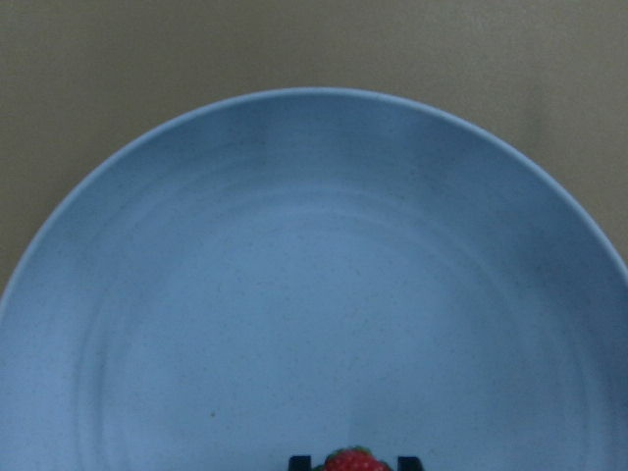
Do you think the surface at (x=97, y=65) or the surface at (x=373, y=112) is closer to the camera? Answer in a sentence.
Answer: Depth-wise, of the surface at (x=97, y=65) and the surface at (x=373, y=112), the nearer is the surface at (x=373, y=112).
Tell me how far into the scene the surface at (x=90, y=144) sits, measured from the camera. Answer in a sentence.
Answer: The camera depth at the surface at (x=90, y=144) is 18.7 centimetres.
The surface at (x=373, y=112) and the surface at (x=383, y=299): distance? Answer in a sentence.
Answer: The actual distance between the surface at (x=373, y=112) and the surface at (x=383, y=299) is close to 6.9 centimetres.
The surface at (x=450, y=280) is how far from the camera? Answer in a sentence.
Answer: The depth of the surface at (x=450, y=280) is 16.9 centimetres.
